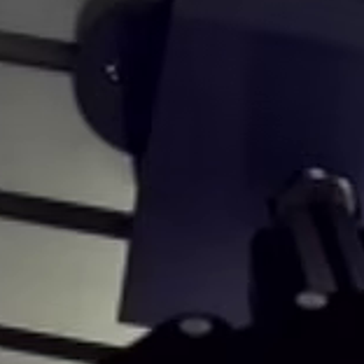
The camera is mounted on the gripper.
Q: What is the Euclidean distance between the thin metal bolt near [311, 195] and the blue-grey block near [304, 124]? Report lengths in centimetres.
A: It's about 1.5 cm.
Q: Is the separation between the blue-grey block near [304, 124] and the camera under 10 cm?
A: no
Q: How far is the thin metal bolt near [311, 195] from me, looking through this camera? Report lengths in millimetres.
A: About 178 mm.
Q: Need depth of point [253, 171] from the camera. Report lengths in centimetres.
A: Somewhere near 18.6 cm.
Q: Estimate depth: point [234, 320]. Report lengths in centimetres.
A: 20.2 cm.
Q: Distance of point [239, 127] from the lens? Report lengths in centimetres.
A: About 18.2 cm from the camera.
